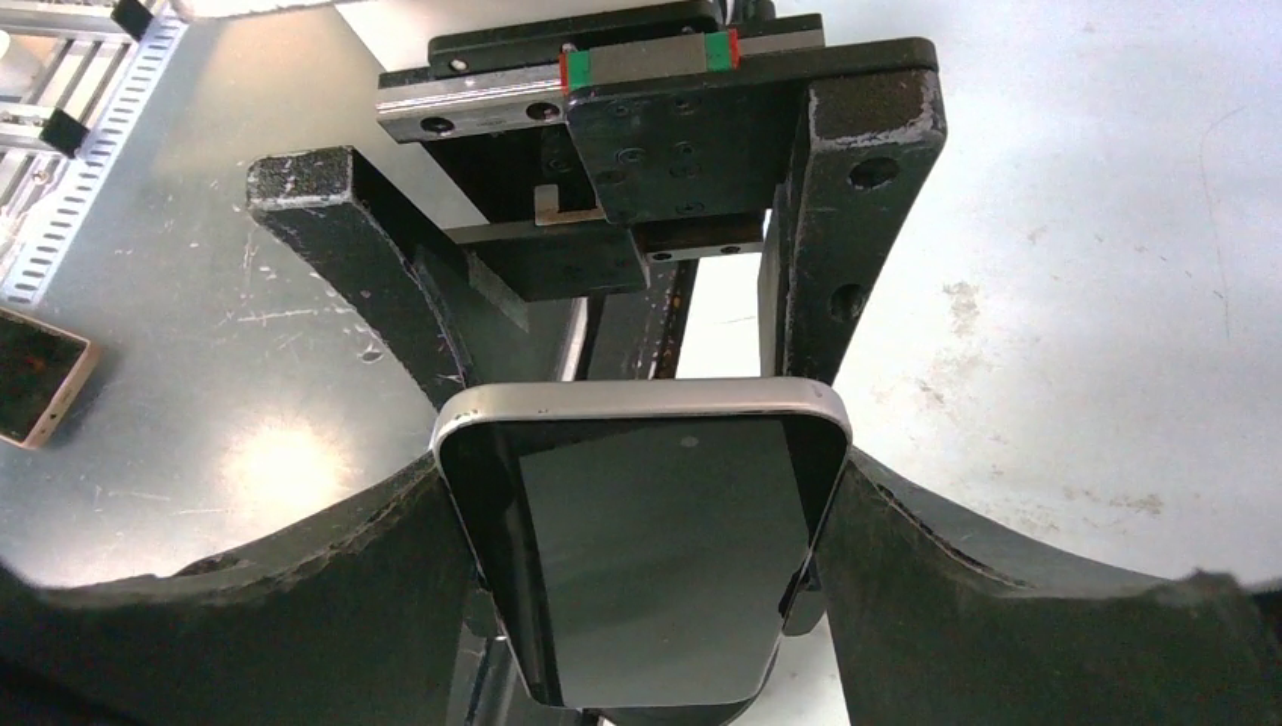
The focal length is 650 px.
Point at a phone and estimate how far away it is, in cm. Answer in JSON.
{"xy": [643, 490], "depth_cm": 11.4}
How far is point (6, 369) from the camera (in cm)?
44.3
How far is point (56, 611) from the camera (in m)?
0.044
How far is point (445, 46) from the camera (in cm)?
11.5
